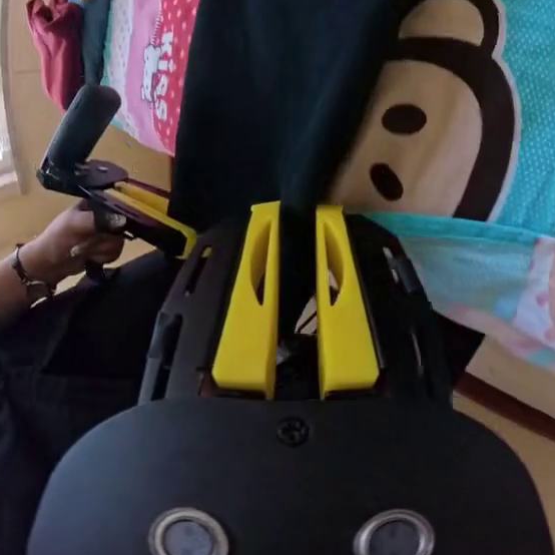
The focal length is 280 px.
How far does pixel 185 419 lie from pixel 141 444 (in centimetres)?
1.1

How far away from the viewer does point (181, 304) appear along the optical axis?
0.266 feet

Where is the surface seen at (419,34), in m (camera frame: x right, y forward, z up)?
(0.055, 0.071, 0.091)

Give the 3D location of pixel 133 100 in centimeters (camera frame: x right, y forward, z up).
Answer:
(-23.5, 34.9, 26.5)

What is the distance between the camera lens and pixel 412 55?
3.06 inches

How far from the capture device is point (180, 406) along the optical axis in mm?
55

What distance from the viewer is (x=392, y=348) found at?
7.0 centimetres

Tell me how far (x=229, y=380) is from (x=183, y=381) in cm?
1.1

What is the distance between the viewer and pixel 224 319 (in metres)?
0.078

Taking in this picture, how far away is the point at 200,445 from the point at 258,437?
11 millimetres

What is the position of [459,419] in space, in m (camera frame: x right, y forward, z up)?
(0.037, 0.050, -0.032)

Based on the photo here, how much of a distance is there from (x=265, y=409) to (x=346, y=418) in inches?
0.63

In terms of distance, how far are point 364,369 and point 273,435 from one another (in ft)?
0.092

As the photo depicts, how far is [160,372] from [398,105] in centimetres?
12.4

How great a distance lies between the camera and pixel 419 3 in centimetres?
6.3

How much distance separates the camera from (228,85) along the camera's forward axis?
0.455 ft

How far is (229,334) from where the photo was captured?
0.074 meters

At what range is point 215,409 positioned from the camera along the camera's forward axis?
5.5 cm
